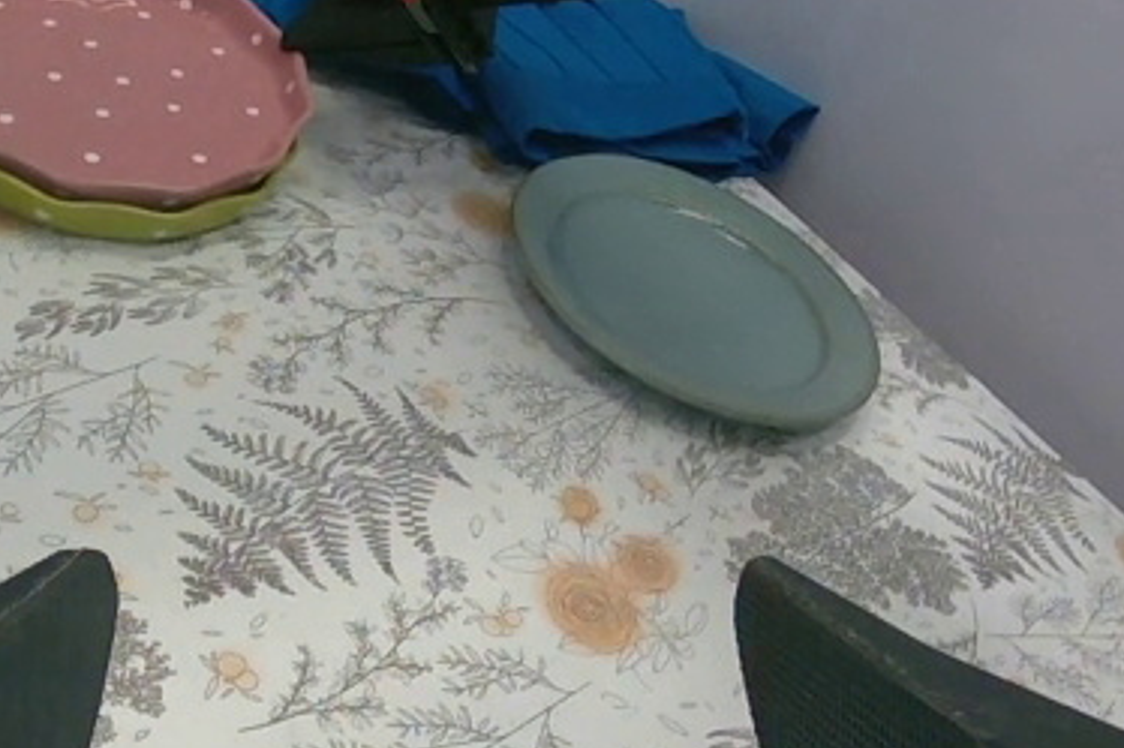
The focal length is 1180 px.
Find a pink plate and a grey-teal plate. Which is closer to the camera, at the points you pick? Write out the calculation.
Pink plate: at (106, 76), depth ≈ 57.5 cm
Grey-teal plate: at (680, 280), depth ≈ 65.6 cm
Depths: 57.5 < 65.6
Answer: pink plate
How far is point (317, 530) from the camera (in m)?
0.458
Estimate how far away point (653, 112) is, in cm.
72.6
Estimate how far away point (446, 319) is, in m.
0.577
